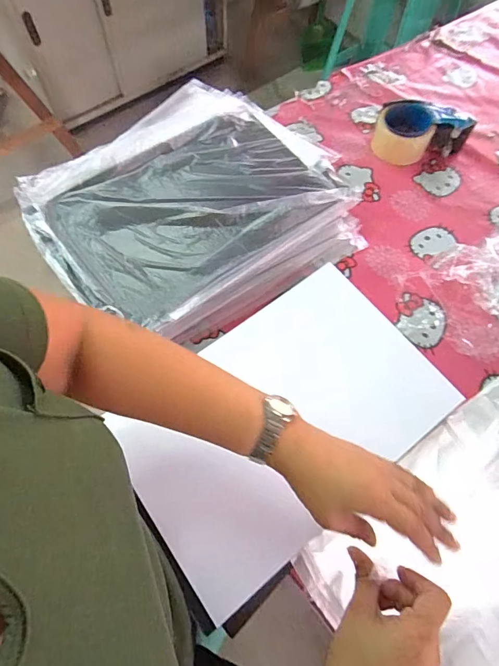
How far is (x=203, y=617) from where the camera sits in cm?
38.9

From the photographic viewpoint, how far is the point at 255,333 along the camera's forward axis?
532 millimetres

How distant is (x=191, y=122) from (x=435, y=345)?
51.1 cm

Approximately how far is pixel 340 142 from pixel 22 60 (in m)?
1.37

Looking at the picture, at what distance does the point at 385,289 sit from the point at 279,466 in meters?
0.36

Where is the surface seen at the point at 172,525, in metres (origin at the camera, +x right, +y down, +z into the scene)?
(-0.083, 0.207, 0.424)

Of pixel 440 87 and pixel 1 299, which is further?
pixel 440 87

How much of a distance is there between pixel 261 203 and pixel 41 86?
1.58 metres

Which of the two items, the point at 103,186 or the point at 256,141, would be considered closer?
the point at 103,186

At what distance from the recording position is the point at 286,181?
0.61m

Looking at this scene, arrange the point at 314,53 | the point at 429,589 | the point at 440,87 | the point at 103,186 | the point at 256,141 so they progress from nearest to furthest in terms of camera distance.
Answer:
1. the point at 429,589
2. the point at 103,186
3. the point at 256,141
4. the point at 440,87
5. the point at 314,53

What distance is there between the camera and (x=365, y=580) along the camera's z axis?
0.35 metres

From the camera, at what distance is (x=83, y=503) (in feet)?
0.71

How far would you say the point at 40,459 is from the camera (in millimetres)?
209

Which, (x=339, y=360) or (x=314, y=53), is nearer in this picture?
(x=339, y=360)

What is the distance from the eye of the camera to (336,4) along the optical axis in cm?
176.2

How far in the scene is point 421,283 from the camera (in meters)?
0.58

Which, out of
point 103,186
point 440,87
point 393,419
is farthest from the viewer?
point 440,87

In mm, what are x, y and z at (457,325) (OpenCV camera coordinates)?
(295, -11, 557)

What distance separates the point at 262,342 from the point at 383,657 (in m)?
0.34

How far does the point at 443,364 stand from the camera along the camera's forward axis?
0.53 meters

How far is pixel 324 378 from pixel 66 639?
0.40m

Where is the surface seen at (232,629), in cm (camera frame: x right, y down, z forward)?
(-1.8, 30.5, 40.4)
